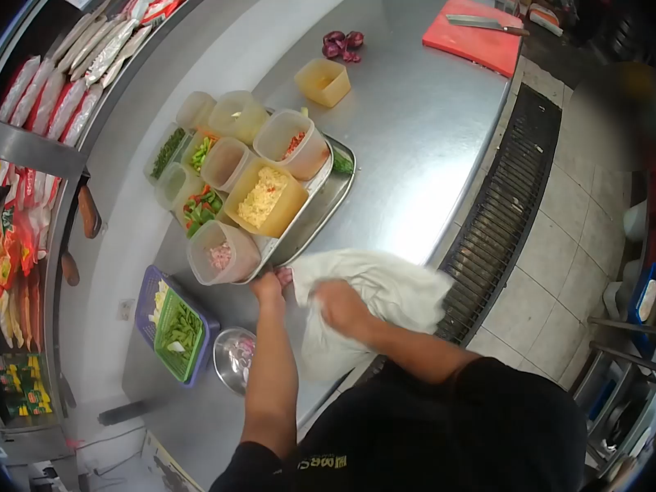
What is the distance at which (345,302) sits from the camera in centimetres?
47.6

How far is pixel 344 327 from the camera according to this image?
1.526 feet

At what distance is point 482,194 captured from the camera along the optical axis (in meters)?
1.243

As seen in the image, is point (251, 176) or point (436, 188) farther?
point (436, 188)

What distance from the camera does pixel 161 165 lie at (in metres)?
0.543

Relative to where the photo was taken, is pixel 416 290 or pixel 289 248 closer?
pixel 416 290

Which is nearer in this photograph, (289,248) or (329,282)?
(329,282)

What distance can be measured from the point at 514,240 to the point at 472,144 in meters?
0.991

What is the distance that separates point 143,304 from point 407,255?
829mm

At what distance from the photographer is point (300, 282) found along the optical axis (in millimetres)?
558

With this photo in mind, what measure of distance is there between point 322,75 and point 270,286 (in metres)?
0.550

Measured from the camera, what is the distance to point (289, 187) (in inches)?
16.18

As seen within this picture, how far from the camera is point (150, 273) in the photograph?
0.661m

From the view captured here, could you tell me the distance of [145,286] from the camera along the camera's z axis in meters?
0.658

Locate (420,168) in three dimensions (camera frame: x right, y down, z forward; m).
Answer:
(0.213, -0.179, 0.533)

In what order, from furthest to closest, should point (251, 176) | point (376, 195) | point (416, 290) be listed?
1. point (376, 195)
2. point (416, 290)
3. point (251, 176)

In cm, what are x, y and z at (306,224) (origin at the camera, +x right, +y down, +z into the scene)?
(-5.0, -5.0, 58.6)

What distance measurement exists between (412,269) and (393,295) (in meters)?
0.072

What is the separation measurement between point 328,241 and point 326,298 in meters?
0.147

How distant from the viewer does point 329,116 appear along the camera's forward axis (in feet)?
2.028

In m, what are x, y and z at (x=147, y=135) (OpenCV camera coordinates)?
(-0.510, -0.318, 0.527)

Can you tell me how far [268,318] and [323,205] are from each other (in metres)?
0.285

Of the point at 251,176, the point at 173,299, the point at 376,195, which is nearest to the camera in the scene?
the point at 251,176
